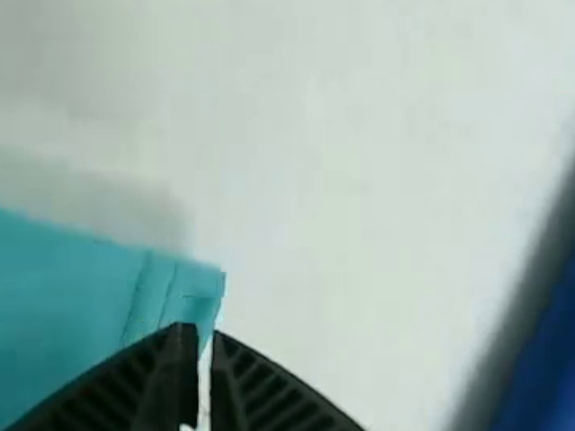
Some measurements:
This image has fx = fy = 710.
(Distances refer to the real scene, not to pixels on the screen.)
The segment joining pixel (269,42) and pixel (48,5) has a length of 2 in.
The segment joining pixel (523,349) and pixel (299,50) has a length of 4 in.
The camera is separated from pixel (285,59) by 7 in.
